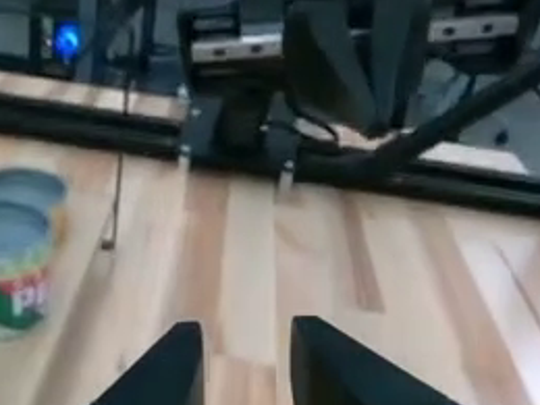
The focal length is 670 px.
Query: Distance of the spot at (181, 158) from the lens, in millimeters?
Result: approx. 708 mm
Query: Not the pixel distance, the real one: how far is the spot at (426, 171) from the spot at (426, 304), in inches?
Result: approx. 9.9 in
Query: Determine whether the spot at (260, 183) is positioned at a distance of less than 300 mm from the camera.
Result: no
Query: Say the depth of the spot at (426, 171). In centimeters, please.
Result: approx. 78.1 cm
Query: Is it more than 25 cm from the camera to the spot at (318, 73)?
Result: yes
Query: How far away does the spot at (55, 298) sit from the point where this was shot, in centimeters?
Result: approx. 40.0 cm
